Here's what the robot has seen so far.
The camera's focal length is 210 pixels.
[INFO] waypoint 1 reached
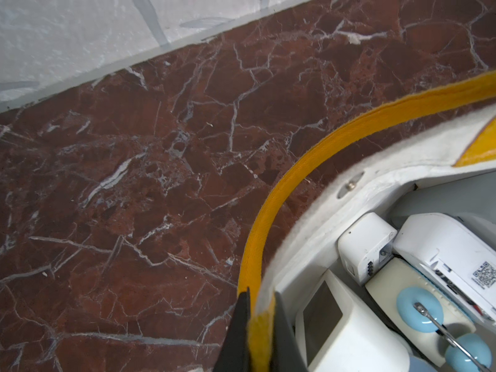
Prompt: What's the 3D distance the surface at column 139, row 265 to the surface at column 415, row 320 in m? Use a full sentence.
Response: The distance separating the surface at column 139, row 265 and the surface at column 415, row 320 is roughly 0.329 m.

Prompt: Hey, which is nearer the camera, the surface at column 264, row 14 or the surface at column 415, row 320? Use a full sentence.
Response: Depth-wise, of the surface at column 264, row 14 and the surface at column 415, row 320, the nearer is the surface at column 415, row 320.

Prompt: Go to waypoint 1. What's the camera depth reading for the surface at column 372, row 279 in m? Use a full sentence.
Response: The surface at column 372, row 279 is at a depth of 0.204 m.

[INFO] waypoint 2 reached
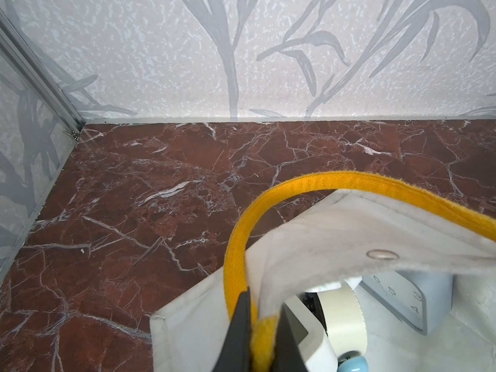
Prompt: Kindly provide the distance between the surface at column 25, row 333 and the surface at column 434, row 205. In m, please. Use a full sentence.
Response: From the surface at column 25, row 333 to the surface at column 434, row 205 it is 0.475 m.

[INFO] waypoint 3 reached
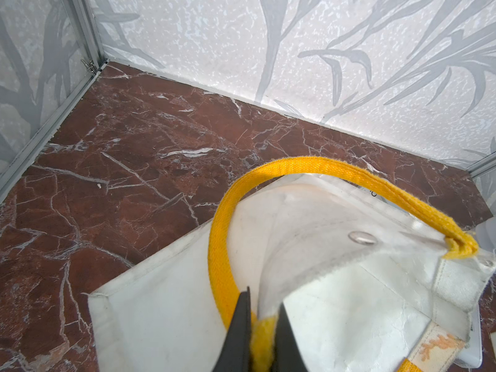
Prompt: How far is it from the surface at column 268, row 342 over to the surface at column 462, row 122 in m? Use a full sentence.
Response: The estimated distance from the surface at column 462, row 122 to the surface at column 268, row 342 is 0.833 m.

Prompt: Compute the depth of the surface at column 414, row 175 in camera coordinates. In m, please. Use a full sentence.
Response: Looking through the camera, the surface at column 414, row 175 is about 0.575 m away.

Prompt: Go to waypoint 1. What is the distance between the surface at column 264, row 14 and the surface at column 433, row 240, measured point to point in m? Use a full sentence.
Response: Measured in 3D, the distance from the surface at column 264, row 14 to the surface at column 433, row 240 is 0.421 m.

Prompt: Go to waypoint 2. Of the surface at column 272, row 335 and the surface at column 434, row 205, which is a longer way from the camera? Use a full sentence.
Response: Of the surface at column 272, row 335 and the surface at column 434, row 205, the more remote from the camera is the surface at column 434, row 205.

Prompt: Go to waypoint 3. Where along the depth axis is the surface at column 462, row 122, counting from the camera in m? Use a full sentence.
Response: The surface at column 462, row 122 appears at a camera distance of 0.570 m.

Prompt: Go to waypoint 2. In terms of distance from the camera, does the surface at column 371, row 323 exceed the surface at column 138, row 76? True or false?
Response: false

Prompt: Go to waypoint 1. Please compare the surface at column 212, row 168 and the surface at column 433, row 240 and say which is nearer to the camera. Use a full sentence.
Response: In the depth comparison of the surface at column 212, row 168 and the surface at column 433, row 240, the closer one is the surface at column 433, row 240.

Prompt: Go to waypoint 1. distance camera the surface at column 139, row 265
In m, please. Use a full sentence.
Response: Along the camera's viewing axis, the surface at column 139, row 265 is 0.311 m out.

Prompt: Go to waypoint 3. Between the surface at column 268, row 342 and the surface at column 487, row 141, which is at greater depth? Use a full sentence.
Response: Of the two, the surface at column 268, row 342 and the surface at column 487, row 141, the farther is the surface at column 487, row 141.

